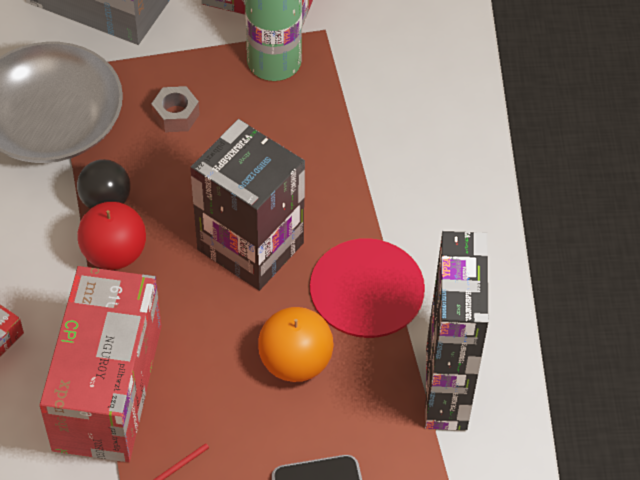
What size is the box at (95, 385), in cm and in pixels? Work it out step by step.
Real size ≈ 15.5 cm
Edges: (79, 454), (122, 272)
Size in the image = √((122 - 79)² + (454 - 272)²) = 187 px
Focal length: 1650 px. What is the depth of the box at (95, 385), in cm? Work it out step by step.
Depth = focal length × real size / size in the image = 1650 × 15.5 / 187 = 136.8 cm
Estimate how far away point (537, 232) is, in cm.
250.9
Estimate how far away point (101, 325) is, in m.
1.349
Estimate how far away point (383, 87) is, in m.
1.603
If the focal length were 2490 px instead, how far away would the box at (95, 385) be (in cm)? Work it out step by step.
Depth = focal length × real size / size in the image = 2490 × 15.5 / 187 = 206.4 cm
